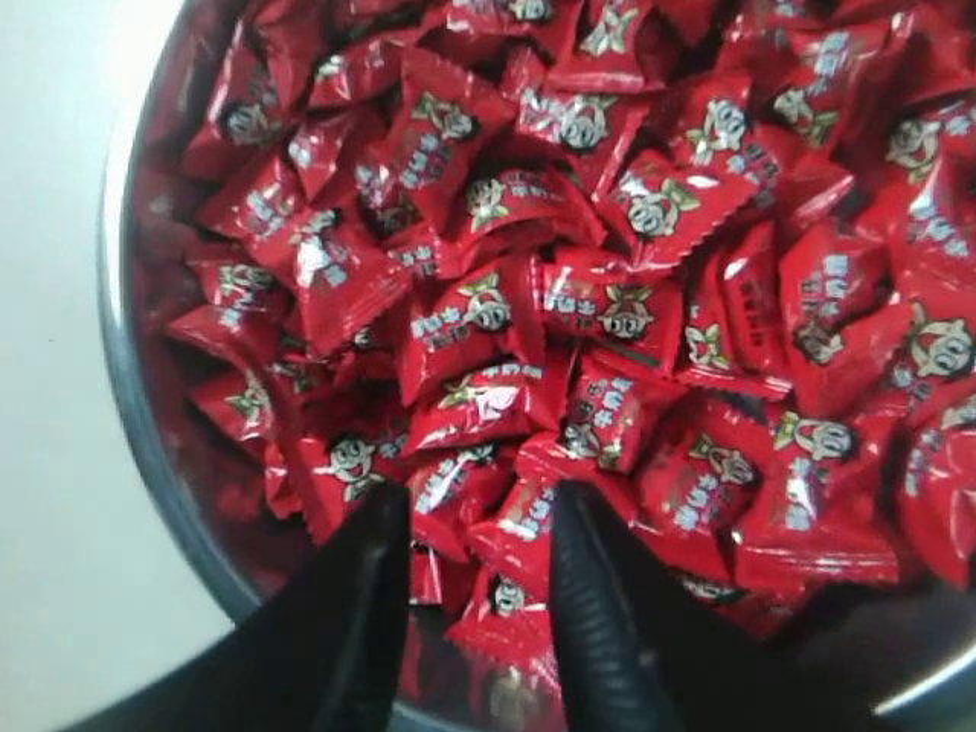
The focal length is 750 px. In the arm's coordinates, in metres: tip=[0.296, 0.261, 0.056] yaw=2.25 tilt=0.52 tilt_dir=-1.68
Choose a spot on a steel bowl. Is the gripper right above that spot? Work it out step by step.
Steel bowl: pixel (900, 648)
Where the gripper would land: (560, 480)
Offset right in the image ≈ 0.064 m
Offset up in the image ≈ -0.024 m
Image right, in the arm's axes = (cos(yaw), sin(yaw)) = (cos(2.25), sin(2.25)) = (-0.628, 0.778)
Image up, in the arm's axes = (-sin(yaw), cos(yaw)) = (-0.778, -0.628)
Move = offset right * image right + offset up * image up = 0.064 * (-0.628, 0.778) + (-0.024) * (-0.778, -0.628) = (-0.022, 0.065) m
New position = tip + move = (0.296, 0.261) + (-0.022, 0.065) = (0.274, 0.326) m
Length of the move = sqrt((-0.022)^2 + 0.065^2) = 0.069 m
Lined up (within 0.02 m)? 0.069 >= 0.02, so no
